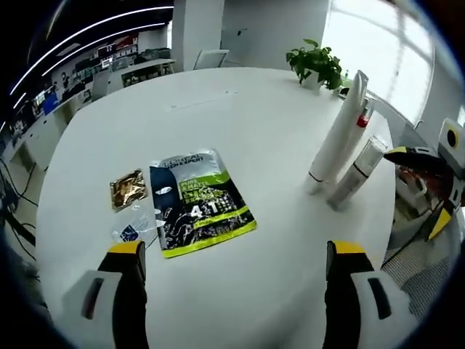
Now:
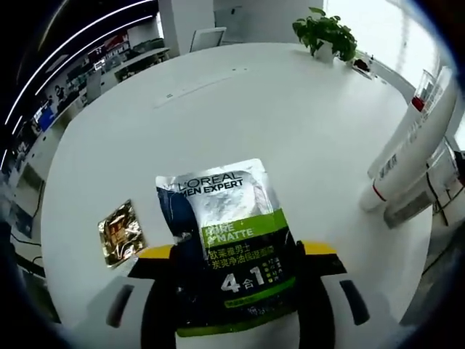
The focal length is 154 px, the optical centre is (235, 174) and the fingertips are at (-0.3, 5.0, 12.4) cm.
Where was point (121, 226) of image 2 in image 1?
[130, 184]
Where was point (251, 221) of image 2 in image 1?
[208, 177]
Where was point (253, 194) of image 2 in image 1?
[209, 164]
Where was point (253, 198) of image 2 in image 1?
[209, 166]
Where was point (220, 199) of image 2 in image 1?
[189, 167]
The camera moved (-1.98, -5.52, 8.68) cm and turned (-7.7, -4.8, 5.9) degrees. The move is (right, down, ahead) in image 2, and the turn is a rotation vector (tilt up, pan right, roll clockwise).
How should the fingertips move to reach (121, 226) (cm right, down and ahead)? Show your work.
Same point in image 1: (130, 184)
Lens distortion: too large to triangulate
Depth by eye: about 13.0 cm
Right of the camera: about -12.8 cm
Down from the camera: about 5.9 cm
From the fingertips = (right, down, depth) - fingertips = (-12.8, 5.9, 13.0) - (-0.3, 5.0, 12.4) = (-12.5, 0.9, 0.6) cm
Between the fingers? no
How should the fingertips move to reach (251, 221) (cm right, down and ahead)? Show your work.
Same point in image 1: (208, 177)
Lens distortion: small
With the camera's turn undone = (208, 177) rotated by (7.7, 4.8, -5.9) degrees = (220, 158)
Shift in y = 158 - 221 = -63 px
Pixels from centre = 158 - 174 = -16 px
Depth = (focal length * move down - pixels from centre * move ahead) / shift = (154 * (-5.52) - (-16) * 8.68) / (-63) = (-850.08 - (-138.88)) / (-63) = -711.2 / (-63) = 11.3 cm
Right of the camera: about 1.2 cm
Down from the camera: about 3.6 cm
From the fingertips = (right, down, depth) - fingertips = (1.2, 3.6, 11.3) - (-0.3, 5.0, 12.4) = (1.5, -1.4, -1.1) cm
Between the fingers? maybe
